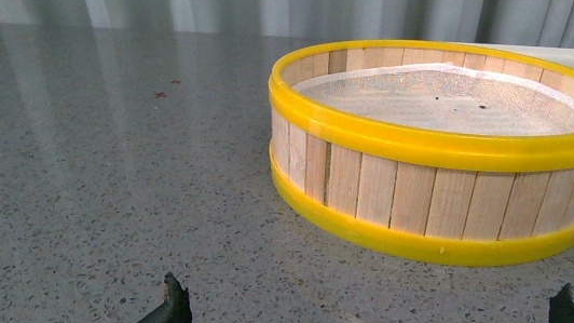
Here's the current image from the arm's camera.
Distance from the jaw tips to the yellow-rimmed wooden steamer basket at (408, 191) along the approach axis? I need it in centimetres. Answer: About 10.2 centimetres.
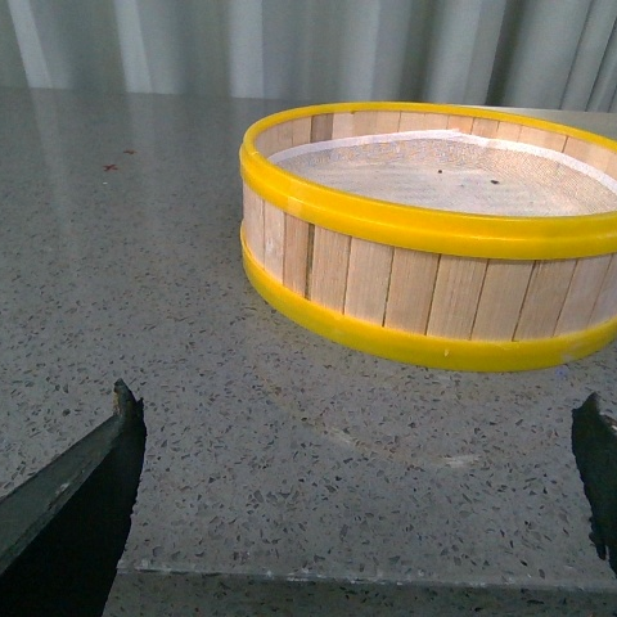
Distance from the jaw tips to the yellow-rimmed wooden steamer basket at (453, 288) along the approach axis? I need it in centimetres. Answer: About 9.7 centimetres.
